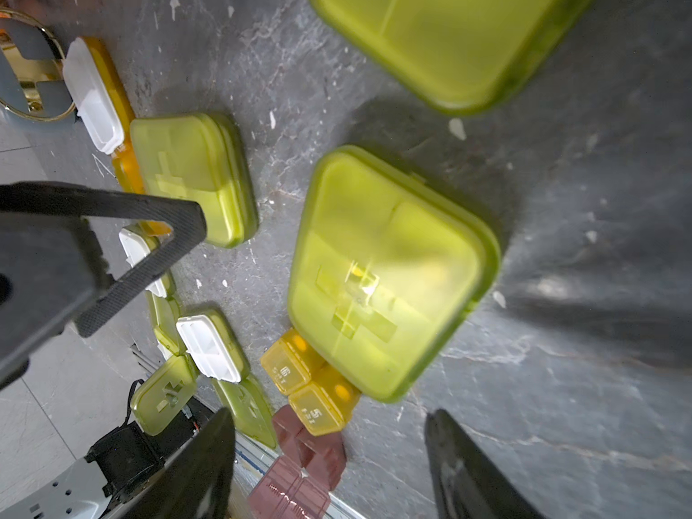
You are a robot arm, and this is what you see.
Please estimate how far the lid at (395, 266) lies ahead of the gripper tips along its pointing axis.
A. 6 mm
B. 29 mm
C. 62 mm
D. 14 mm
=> B
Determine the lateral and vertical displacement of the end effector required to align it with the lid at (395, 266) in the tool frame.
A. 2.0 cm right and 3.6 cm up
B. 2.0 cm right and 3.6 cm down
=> A
